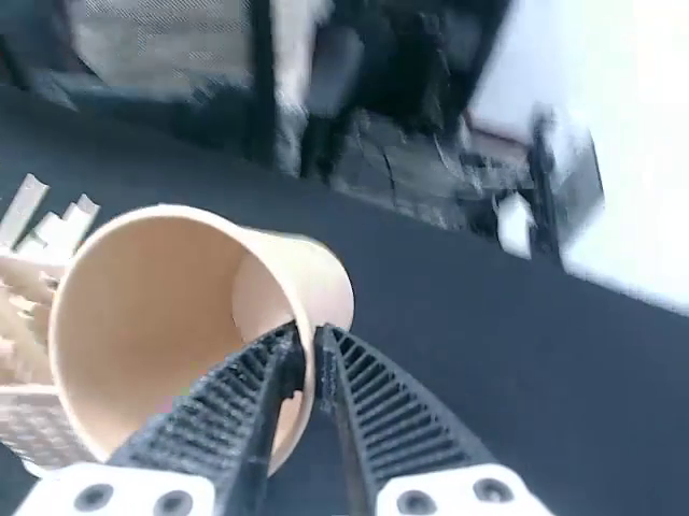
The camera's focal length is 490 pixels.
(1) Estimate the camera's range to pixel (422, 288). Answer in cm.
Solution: It's 47.5 centimeters away.
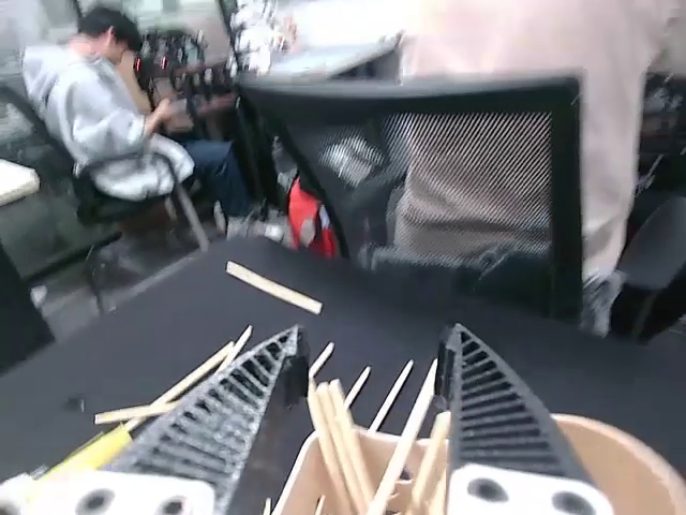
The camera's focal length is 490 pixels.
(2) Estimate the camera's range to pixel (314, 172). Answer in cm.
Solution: It's 71.9 centimeters away.
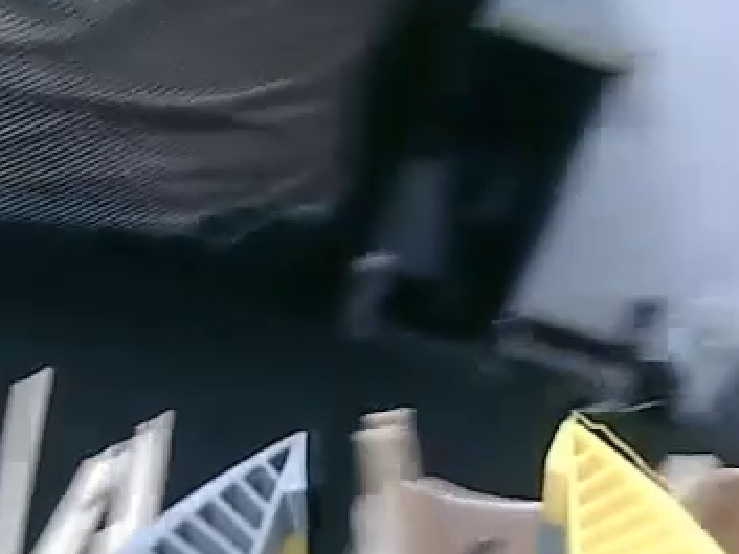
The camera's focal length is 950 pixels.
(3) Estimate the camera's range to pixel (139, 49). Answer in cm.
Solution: It's 56.0 centimeters away.
